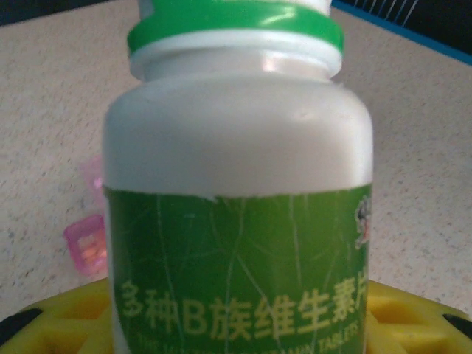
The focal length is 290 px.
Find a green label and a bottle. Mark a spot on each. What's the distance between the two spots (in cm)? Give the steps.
Green label: at (254, 274), depth ≈ 4.6 cm
Bottle: at (238, 151), depth ≈ 4.5 cm
Gap in the image plane ≈ 2.0 cm
Depth gap = 4.6 - 4.5 = 0.1 cm
Distance = sqrt(gap in the image plane^2 + depth gap^2) = sqrt(2.0^2 + 0.1^2) = 2.0 cm
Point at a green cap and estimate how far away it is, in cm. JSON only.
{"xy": [174, 18], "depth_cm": 4.9}
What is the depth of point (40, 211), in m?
0.243
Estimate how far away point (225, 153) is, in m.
0.045
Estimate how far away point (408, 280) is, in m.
0.232
